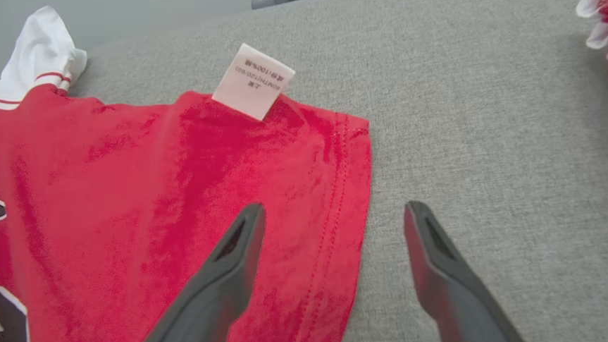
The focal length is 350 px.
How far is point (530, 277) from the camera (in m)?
0.12
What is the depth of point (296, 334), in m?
0.13
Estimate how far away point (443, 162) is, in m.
0.16
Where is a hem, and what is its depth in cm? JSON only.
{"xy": [344, 197], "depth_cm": 15.1}
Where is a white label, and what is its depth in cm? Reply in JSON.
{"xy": [253, 81], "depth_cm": 15.5}
